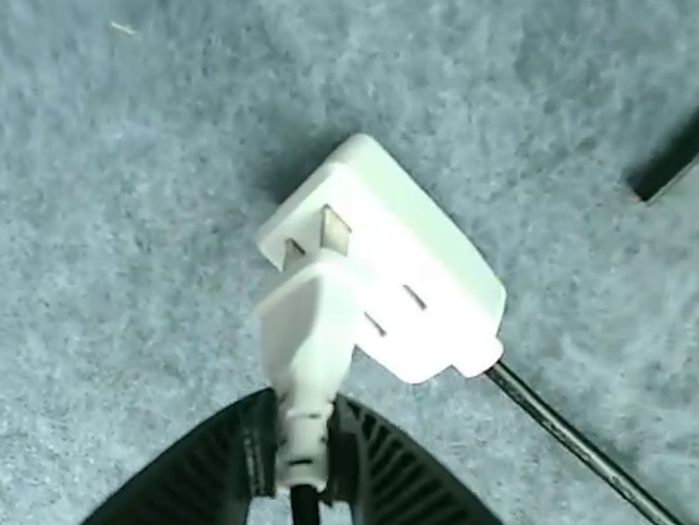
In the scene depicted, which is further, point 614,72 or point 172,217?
point 172,217

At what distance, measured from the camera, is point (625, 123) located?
0.429 feet

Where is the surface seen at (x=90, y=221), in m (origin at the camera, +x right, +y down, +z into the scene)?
(-0.064, -0.010, 0.165)

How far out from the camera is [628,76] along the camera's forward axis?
0.127m

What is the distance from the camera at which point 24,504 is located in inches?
8.61

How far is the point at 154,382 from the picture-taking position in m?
0.183

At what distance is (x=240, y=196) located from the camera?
154 mm

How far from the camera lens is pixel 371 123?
0.462 ft

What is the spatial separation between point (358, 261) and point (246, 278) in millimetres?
43

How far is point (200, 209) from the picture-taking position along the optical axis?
0.157 metres

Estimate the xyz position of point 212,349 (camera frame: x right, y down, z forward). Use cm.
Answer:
(-3.6, 2.3, 17.4)

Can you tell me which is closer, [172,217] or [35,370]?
[172,217]

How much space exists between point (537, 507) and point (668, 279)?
0.071 m

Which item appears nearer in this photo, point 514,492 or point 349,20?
point 349,20

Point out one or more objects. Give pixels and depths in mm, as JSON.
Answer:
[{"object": "smooth white plastic socket block", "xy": [401, 278], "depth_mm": 133}]

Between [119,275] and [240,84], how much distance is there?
60mm

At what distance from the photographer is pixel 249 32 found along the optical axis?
0.452 ft

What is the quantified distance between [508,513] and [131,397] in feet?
0.355
